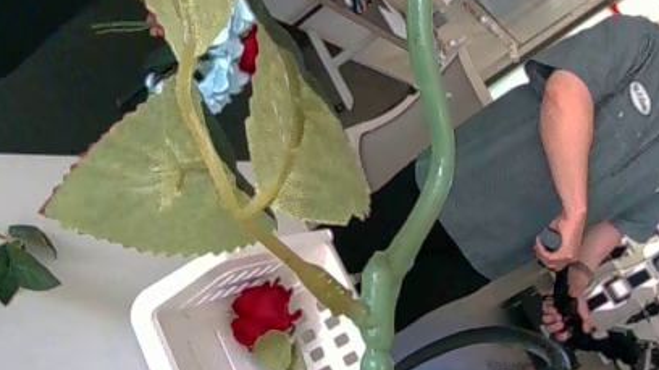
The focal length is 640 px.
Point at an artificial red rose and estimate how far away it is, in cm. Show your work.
Pixel: (264, 307)
Endpoints: (231, 325), (290, 299)
Size in pixels = √((290 - 231)² + (325 - 299)²) = 64 px
Real size ≈ 7.4 cm
Distance from the camera = focal length · real size / size in pixels = 640 · 7.4 / 64 = 74.0 cm
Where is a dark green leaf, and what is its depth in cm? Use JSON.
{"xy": [26, 272], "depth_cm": 54.1}
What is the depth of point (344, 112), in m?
3.58
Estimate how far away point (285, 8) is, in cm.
346.8
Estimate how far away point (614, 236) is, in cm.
144.1
